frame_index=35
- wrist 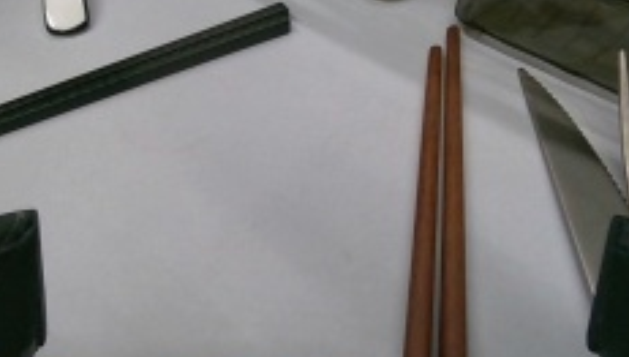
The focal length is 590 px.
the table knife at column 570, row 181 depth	17.6 cm.
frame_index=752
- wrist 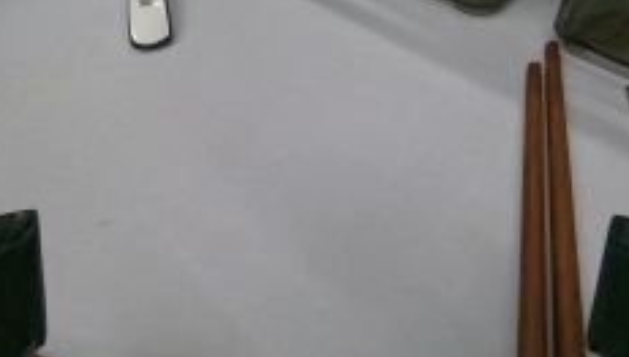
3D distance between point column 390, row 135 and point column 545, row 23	7.9 cm.
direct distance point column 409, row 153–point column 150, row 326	9.2 cm.
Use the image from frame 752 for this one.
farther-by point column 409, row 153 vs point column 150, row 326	3.5 cm.
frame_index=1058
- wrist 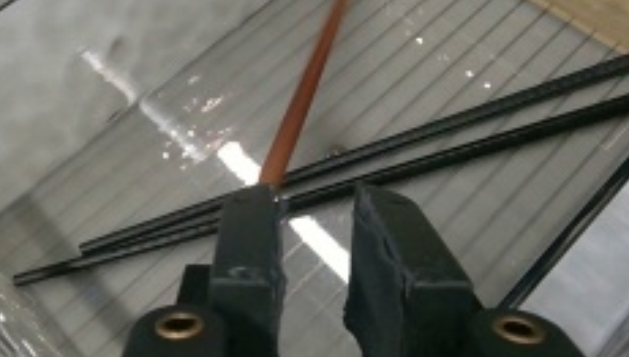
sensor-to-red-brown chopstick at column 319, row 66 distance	24.5 cm.
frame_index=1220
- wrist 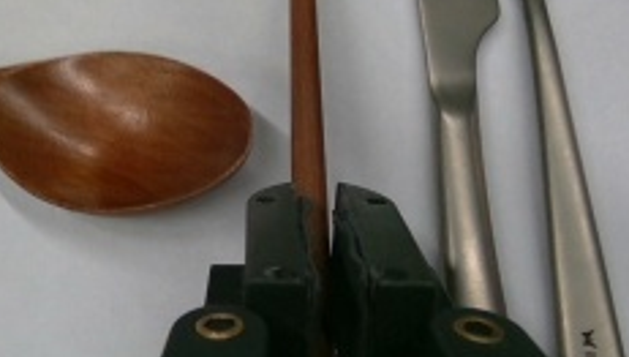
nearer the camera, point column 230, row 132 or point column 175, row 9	Point column 230, row 132.
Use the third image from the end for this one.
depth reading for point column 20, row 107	21.3 cm.
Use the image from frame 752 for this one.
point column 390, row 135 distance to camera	19.1 cm.
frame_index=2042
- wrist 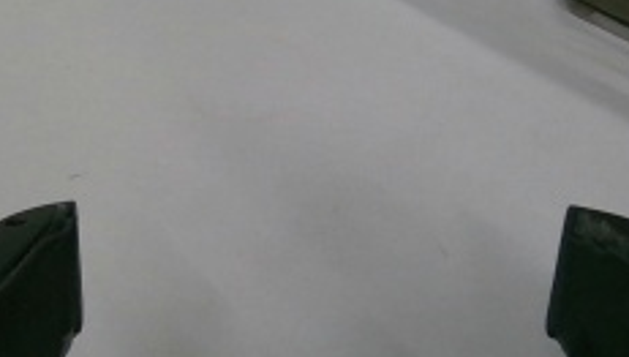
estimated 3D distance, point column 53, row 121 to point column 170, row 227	5.7 cm.
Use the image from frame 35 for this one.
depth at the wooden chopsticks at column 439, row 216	17.0 cm.
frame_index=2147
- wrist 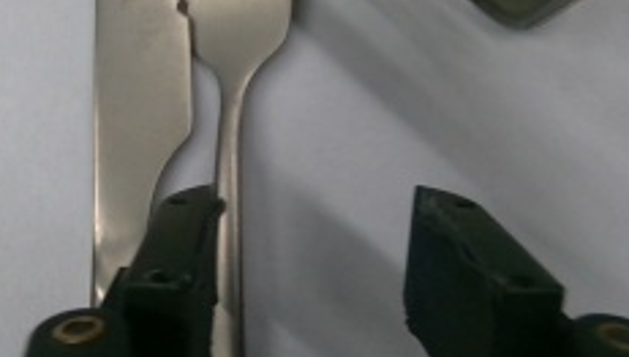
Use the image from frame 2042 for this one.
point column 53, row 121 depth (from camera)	17.2 cm.
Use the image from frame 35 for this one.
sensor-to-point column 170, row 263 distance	16.0 cm.
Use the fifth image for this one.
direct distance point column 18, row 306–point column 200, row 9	15.6 cm.
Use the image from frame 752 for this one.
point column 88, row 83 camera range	22.0 cm.
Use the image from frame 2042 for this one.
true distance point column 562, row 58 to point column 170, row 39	12.3 cm.
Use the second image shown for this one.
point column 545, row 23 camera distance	22.3 cm.
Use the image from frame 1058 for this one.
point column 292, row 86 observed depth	24.0 cm.
